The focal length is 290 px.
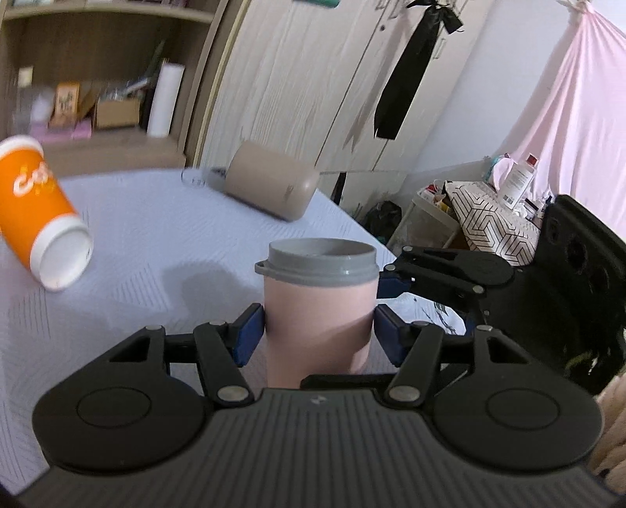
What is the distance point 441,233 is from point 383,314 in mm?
1051

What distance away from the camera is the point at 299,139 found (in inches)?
30.50

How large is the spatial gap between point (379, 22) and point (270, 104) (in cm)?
39.9

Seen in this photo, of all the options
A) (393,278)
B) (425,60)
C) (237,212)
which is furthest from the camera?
(425,60)

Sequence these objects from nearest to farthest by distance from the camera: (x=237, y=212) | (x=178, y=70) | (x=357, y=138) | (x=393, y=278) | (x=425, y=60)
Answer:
(x=393, y=278), (x=237, y=212), (x=178, y=70), (x=425, y=60), (x=357, y=138)

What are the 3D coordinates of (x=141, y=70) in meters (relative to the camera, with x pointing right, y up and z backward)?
(-0.494, 0.483, -0.609)

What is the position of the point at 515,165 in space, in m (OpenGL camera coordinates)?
(0.617, 0.235, -0.724)

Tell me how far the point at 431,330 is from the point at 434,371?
0.086 feet

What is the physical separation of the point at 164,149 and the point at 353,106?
0.558 meters

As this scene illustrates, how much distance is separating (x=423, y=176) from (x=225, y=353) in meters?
1.491

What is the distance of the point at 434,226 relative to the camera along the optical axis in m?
1.084

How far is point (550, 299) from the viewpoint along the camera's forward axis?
135mm

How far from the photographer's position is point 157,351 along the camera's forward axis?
2.90 inches

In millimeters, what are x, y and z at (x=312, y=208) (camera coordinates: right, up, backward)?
(-6, 48, -429)

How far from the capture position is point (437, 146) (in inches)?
51.94

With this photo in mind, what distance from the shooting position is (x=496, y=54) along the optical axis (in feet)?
3.225

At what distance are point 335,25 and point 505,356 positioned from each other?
74.8cm

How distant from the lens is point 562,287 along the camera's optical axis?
12.8 centimetres

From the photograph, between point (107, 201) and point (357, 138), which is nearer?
point (107, 201)

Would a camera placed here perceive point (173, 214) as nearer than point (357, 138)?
Yes

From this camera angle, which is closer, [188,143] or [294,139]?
[188,143]

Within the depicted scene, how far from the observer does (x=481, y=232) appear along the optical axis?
2.112 feet

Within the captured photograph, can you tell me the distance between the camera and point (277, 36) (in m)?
0.510
